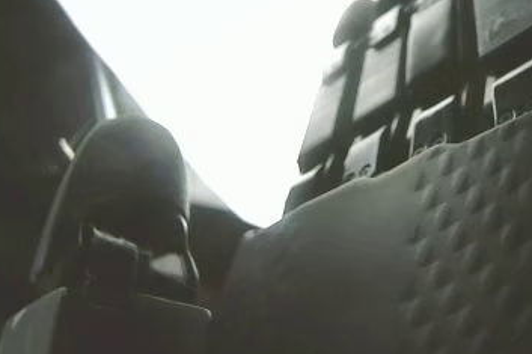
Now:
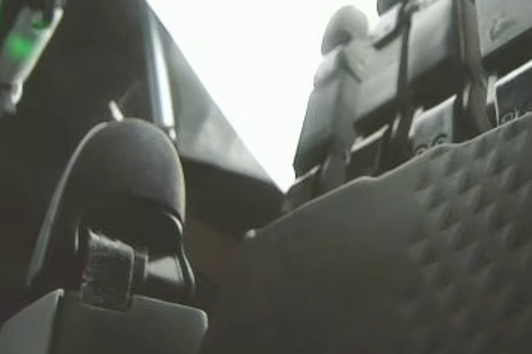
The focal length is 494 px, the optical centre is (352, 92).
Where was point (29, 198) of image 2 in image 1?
out of view
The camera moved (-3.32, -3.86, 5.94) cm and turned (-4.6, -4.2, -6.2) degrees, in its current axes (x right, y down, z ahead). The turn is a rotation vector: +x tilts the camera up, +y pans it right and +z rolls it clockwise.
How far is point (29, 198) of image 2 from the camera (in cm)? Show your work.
Same point in image 1: out of view, so can't triangulate
Depth by eye ≈ 86.0 cm
